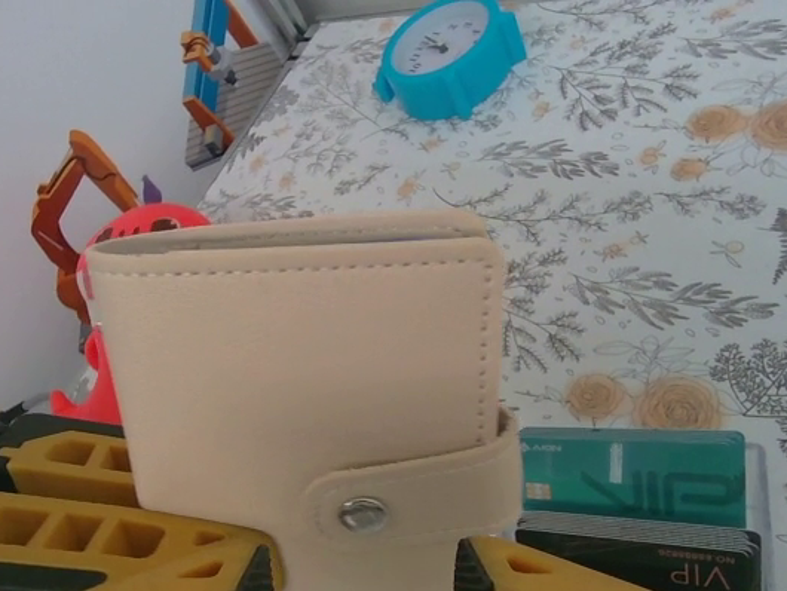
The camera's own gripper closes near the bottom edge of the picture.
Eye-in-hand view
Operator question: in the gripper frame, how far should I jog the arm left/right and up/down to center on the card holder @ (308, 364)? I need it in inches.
0.4 in left / 0.9 in up

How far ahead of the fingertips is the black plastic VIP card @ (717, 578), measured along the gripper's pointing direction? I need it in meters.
0.091 m

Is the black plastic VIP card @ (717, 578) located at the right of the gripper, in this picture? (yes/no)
yes

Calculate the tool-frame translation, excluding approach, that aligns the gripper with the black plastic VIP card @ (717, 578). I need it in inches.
5.3 in right / 4.0 in down

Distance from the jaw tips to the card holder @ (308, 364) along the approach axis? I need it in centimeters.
2.7 cm

